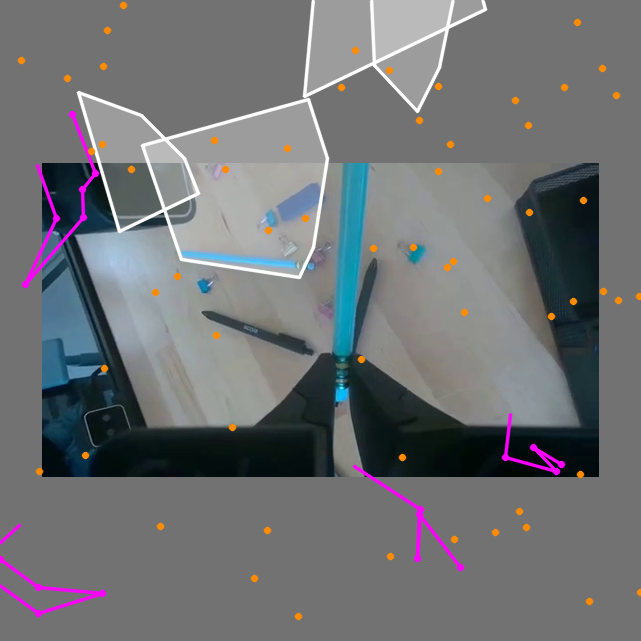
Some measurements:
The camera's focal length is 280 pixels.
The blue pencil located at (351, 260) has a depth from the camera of 9 cm.
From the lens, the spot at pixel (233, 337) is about 32 cm away.
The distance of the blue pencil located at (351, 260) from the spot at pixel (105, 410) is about 44 cm.
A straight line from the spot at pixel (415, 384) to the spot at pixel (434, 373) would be 2 cm long.
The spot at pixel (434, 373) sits 25 cm from the camera.
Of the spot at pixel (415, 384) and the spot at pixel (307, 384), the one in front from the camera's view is the spot at pixel (307, 384).
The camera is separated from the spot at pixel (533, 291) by 22 cm.
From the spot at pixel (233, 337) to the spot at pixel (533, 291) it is 29 cm.
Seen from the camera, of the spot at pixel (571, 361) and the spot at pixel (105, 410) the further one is the spot at pixel (105, 410).
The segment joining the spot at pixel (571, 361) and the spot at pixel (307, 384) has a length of 23 cm.
